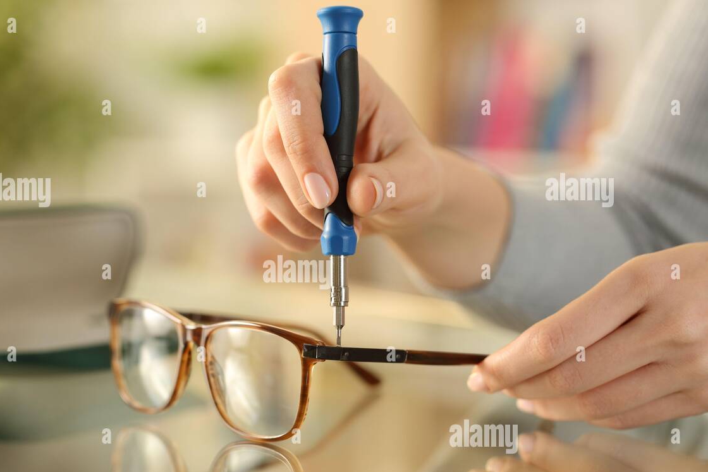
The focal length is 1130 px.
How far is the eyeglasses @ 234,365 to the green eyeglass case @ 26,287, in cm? 14.0 centimetres
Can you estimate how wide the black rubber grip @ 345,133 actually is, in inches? Around 0.4 inches across.
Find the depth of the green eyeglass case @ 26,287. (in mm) Close to 533 millimetres.
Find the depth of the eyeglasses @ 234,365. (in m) Roughly 0.443 metres from the viewpoint.
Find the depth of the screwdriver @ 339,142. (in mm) The camera is 394 millimetres from the screwdriver @ 339,142.
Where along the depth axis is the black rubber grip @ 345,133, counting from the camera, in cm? 39.3 centimetres.
